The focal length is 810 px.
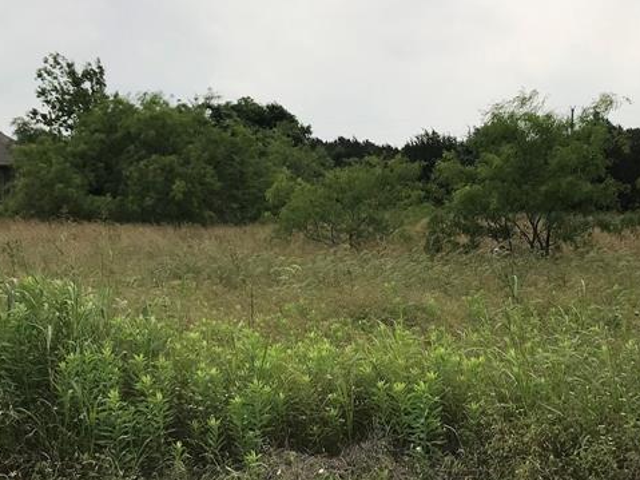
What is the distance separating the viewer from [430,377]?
4.50 metres

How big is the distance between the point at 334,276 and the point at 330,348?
5.28m

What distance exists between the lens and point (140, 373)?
15.5 feet

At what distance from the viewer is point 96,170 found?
29.3 meters

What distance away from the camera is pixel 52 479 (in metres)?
4.05

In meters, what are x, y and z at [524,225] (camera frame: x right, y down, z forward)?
(3.82, -0.27, 14.84)

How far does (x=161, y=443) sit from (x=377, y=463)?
1.13 meters

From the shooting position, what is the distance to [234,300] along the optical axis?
29.1ft

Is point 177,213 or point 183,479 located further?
point 177,213

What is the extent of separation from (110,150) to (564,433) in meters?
27.2

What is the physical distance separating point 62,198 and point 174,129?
4448 mm

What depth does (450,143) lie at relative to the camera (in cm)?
4468

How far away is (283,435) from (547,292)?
503 centimetres

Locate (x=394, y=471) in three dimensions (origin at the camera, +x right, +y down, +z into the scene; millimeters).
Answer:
(365, 1119, 3857)

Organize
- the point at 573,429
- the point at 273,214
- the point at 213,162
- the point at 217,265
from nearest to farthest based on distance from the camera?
the point at 573,429 < the point at 217,265 < the point at 273,214 < the point at 213,162

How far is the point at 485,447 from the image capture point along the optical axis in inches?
152

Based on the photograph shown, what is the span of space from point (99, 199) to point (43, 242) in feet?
37.7

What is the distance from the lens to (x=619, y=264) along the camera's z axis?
11.5m

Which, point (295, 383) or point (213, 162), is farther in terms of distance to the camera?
point (213, 162)

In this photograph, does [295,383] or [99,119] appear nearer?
[295,383]

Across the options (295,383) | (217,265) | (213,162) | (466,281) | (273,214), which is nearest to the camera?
(295,383)

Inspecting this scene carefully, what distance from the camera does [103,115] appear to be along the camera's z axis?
96.9 feet

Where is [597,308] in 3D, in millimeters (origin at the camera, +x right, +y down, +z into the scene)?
(2573, 630, 7264)
